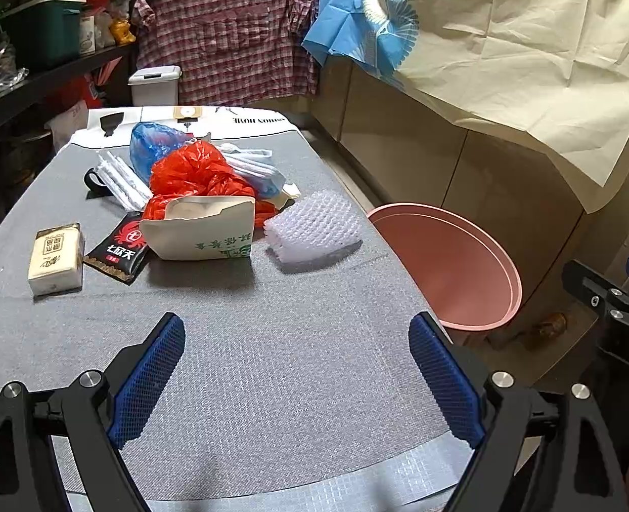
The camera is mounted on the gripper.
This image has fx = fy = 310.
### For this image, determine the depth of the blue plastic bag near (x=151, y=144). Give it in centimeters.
Looks like 31.5 centimeters.

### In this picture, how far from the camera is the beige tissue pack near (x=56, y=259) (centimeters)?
It's 20.6 centimeters away.

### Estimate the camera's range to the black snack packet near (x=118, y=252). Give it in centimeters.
25.4 centimeters, roughly.

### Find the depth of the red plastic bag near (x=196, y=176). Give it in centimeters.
Roughly 25.2 centimeters from the viewpoint.

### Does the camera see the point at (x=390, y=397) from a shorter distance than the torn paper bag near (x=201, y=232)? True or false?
true

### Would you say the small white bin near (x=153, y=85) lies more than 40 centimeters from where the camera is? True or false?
true

